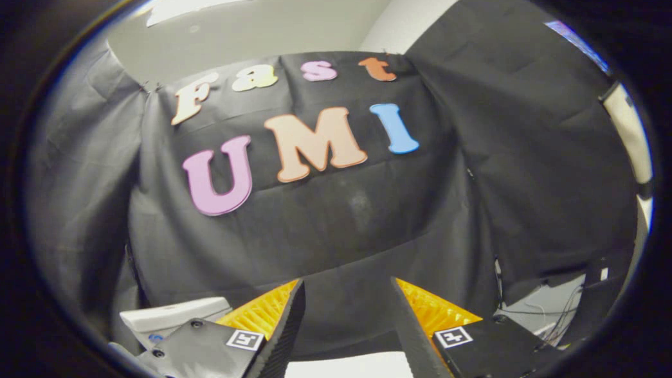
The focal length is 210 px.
Looking at this photo, is the point at column 313, row 126 farther from the camera than the point at column 275, row 211? Yes.
Looking at this photo, is the point at column 219, row 94 farther from the camera than the point at column 355, row 318? Yes.
How far is the point at column 501, row 141 to the point at column 287, row 107, in cm? Round it. Spell it out. Ninety-five centimetres.
What's the as-the-crow-flies distance from the black cloth wall @ column 351, row 218 to the point at column 275, row 211, in cm? Round it. Spell it out. Twenty-seven centimetres.
distance from camera to the black cloth wall @ column 351, row 218, in cm? Round it. Spell it out. Seventy-three centimetres.
Determine the distance from the point at column 324, row 114 to the point at column 355, row 318. Give it in cm. Round it. Spell it out. Ninety-two centimetres.
The point at column 501, row 141 is less than 54 centimetres from camera, true? No.
